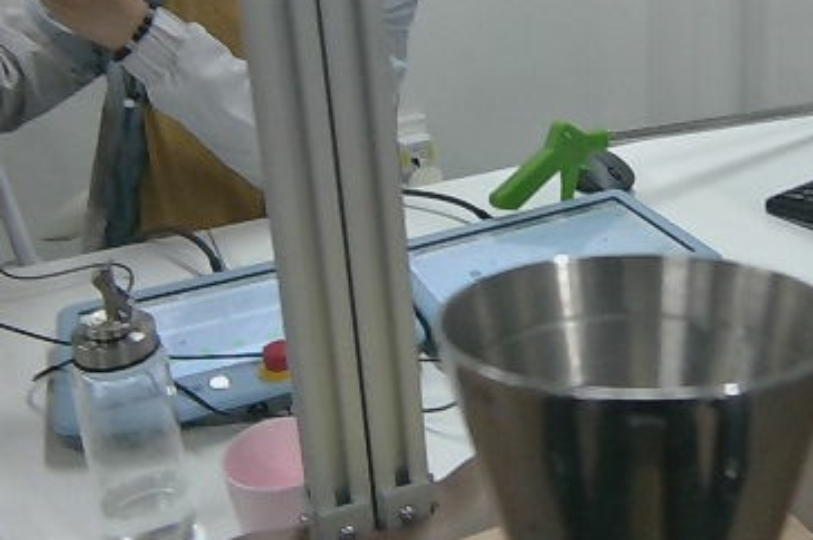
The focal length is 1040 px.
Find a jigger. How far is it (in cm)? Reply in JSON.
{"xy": [639, 391], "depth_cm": 13.4}
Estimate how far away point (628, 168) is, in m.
1.298
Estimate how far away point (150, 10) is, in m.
1.069
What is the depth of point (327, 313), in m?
0.510
